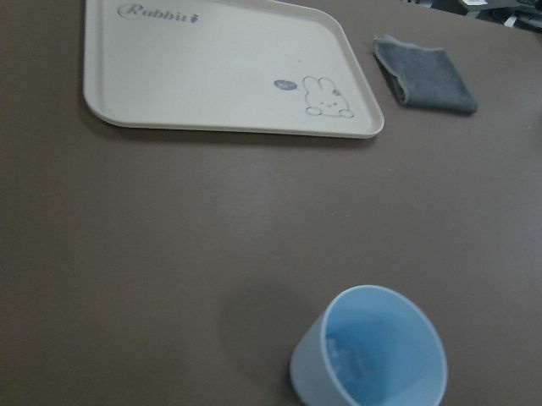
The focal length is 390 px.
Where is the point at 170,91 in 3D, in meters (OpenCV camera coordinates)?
(-0.097, -0.110, 0.380)

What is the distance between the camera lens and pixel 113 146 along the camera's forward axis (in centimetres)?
33.1

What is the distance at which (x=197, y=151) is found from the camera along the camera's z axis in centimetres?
35.5

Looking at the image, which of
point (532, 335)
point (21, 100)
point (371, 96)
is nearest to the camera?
point (21, 100)

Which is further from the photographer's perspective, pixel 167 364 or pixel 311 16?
pixel 311 16

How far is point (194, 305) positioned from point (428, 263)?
8.73 inches

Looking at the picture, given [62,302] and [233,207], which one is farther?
[233,207]

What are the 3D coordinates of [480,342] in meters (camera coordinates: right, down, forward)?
(0.181, 0.120, 0.341)

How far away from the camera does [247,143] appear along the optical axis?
37.8 centimetres

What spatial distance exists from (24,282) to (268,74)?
310 mm

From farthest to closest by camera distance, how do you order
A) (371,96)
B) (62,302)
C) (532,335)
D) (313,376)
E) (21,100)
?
(371,96), (532,335), (21,100), (62,302), (313,376)

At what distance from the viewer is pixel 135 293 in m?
0.275

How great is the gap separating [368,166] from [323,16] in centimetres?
24.2

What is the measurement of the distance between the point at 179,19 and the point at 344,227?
0.296 metres

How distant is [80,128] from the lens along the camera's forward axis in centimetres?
33.0

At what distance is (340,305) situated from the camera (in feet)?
0.808

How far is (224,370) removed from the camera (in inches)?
10.49

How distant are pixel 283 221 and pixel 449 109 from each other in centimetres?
30.9

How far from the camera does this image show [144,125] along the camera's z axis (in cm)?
34.4

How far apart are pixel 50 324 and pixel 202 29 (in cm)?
34.4

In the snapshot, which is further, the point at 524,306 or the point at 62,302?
the point at 524,306

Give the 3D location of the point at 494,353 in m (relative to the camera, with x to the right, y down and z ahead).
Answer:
(0.193, 0.128, 0.339)

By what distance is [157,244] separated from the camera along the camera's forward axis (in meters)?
0.298
